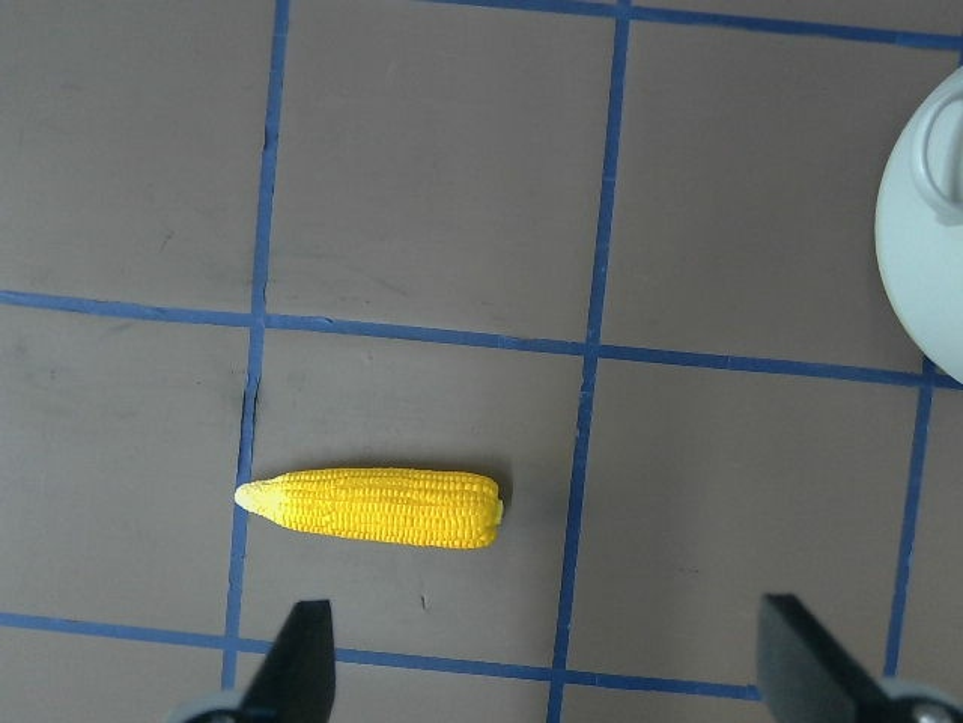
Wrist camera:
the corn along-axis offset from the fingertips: 11.5 in
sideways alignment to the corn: Left: 2.1 in
